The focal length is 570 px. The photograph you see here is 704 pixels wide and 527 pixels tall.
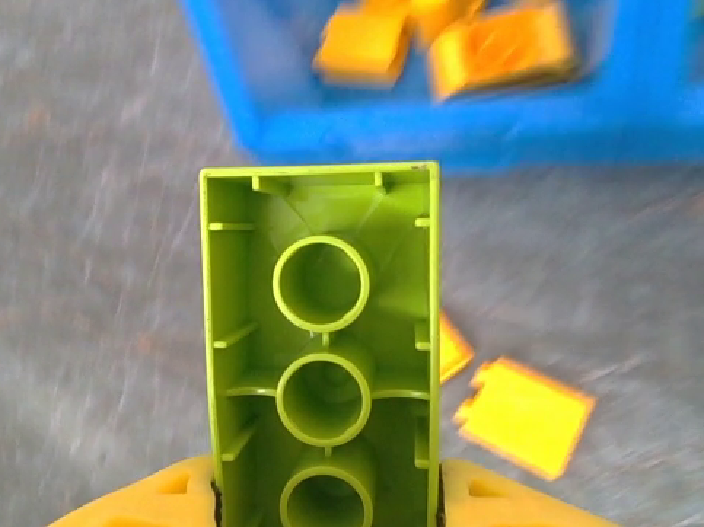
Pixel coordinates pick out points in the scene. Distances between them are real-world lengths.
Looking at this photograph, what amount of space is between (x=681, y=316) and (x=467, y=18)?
0.161 m

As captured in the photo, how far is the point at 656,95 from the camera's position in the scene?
7.41 inches

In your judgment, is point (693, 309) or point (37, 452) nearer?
point (693, 309)

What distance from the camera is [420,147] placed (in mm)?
226

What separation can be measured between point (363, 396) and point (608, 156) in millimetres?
181

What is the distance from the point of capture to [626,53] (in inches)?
7.15

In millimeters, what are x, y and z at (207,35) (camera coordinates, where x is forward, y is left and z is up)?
(210, 53, 84)

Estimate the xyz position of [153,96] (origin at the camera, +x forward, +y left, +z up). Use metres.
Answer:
(0.338, 0.118, 0.099)

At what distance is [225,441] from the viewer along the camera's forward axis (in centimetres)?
8.4

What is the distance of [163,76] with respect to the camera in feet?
1.115

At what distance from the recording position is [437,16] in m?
0.264

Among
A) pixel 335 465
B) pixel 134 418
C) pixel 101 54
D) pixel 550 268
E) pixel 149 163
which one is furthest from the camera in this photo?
pixel 101 54

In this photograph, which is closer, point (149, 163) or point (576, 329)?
point (576, 329)

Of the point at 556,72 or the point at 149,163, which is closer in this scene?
the point at 556,72

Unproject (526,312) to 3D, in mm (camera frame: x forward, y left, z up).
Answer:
(242, -74, -21)

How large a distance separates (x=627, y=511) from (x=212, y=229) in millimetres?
203

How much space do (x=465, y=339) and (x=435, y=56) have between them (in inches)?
5.17

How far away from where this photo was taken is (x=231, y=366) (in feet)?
0.287

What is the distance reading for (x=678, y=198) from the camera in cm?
23.8

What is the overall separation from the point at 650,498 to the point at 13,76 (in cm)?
43.6

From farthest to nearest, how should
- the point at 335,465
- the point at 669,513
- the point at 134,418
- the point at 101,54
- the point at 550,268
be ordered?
the point at 101,54 > the point at 134,418 > the point at 550,268 > the point at 669,513 > the point at 335,465

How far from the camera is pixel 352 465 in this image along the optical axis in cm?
8.5

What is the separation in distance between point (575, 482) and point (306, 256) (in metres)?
0.181
